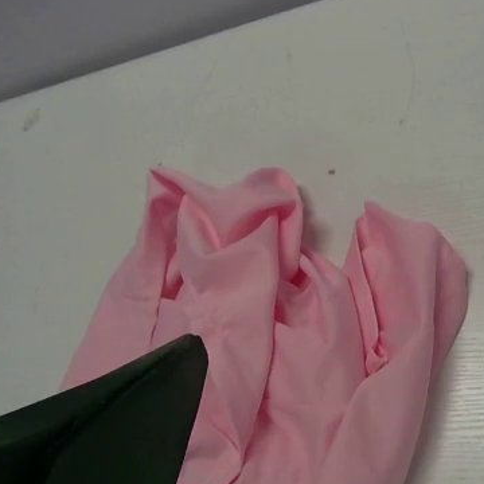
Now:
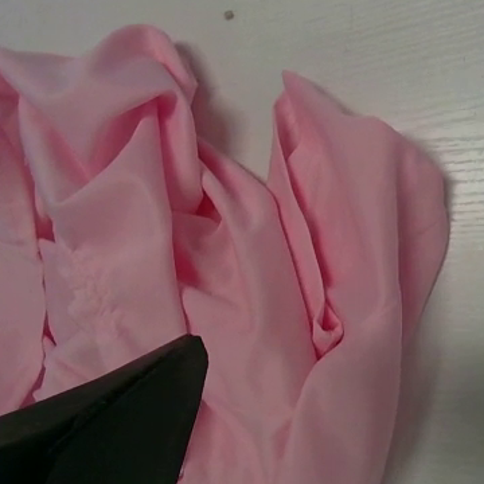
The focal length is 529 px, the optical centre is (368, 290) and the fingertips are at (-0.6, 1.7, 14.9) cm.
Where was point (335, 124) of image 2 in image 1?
[399, 225]
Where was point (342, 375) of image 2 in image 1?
[387, 381]
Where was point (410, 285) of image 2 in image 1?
[440, 331]
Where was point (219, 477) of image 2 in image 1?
[270, 475]
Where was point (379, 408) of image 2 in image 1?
[411, 408]
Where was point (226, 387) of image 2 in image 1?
[295, 393]
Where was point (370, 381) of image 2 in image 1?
[407, 386]
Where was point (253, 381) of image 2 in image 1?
[320, 385]
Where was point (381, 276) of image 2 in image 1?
[422, 313]
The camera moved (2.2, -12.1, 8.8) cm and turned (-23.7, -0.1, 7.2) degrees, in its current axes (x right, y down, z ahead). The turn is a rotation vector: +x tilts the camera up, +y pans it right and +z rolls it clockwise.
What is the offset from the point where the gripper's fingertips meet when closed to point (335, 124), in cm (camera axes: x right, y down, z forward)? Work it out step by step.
Same point in image 1: (399, 225)
Lens distortion: small
Corrected for the turn = (399, 225) rotated by (23.7, 0.1, -7.2) degrees = (380, -28)
Disparity in y = -28 − 124 = -152 px
Pixels from centre = -28 − 290 = -318 px
Depth = (focal length × move down − pixels from centre × move ahead) / disparity = (529 × (-12.1) − (-318) × 8.8) / (-152) = (-6400.9 − (-2798.4)) / (-152) = -3602.5 / (-152) = 23.7 cm
Right of the camera = (x − centre x) × depth / focal length = (335 − 368) × 23.7 / 529 = -1.5 cm
Down from the camera = (y − centre y) × depth / focal length = (124 − 290) × 23.7 / 529 = -7.4 cm
Offset = (right, down, depth) − fingertips = (-1.5, -7.4, 23.7) − (-0.6, 1.7, 14.9) = (-0.9, -9.1, 8.8) cm
Would closing now pinch that exact spot? no
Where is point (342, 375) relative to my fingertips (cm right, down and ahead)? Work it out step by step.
Same point in image 1: (387, 381)
Lens distortion: small
Corrected for the turn = (387, 381) rotated by (23.7, 0.1, -7.2) degrees = (386, 156)
Disparity in y = 156 − 375 = -219 px
Pixels from centre = 156 − 290 = -134 px
Depth = (focal length × move down − pixels from centre × move ahead) / disparity = (529 × (-12.1) − (-134) × 8.8) / (-219) = (-6400.9 − (-1179.2)) / (-219) = -5221.7 / (-219) = 23.8 cm
Right of the camera = (x − centre x) × depth / focal length = (342 − 368) × 23.8 / 529 = -1.2 cm
Down from the camera = (y − centre y) × depth / focal length = (375 − 290) × 23.8 / 529 = 3.8 cm
Offset = (right, down, depth) − fingertips = (-1.2, 3.8, 23.8) − (-0.6, 1.7, 14.9) = (-0.6, 2.1, 8.9) cm
Would closing now pinch that exact spot? no
